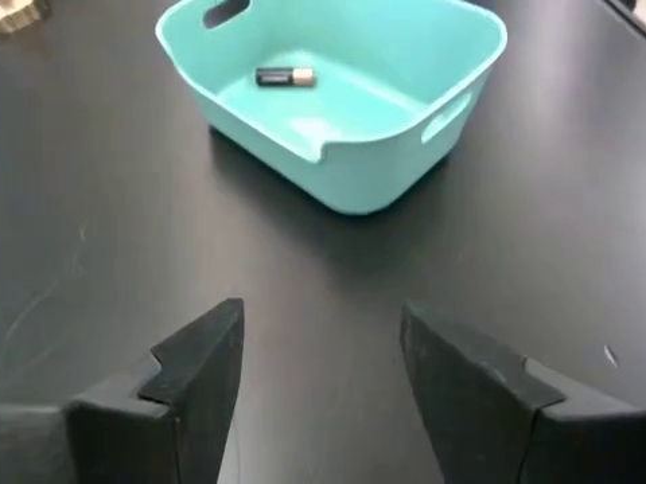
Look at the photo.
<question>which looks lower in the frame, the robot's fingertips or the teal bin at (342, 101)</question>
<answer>the robot's fingertips</answer>
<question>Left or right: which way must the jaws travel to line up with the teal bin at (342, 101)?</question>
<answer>right</answer>
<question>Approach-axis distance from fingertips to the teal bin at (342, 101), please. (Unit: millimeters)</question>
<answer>314</answer>
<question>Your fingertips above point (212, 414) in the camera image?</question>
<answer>yes</answer>
